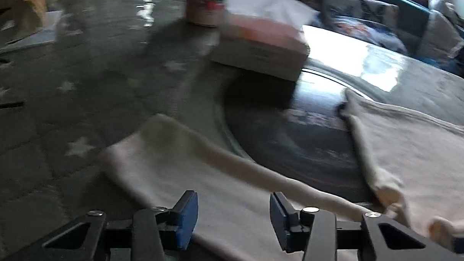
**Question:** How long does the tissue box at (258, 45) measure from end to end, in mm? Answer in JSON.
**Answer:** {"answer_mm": 112}

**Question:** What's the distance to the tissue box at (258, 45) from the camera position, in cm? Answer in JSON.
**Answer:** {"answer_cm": 33.8}

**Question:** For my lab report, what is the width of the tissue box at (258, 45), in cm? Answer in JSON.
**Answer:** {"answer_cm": 6.9}

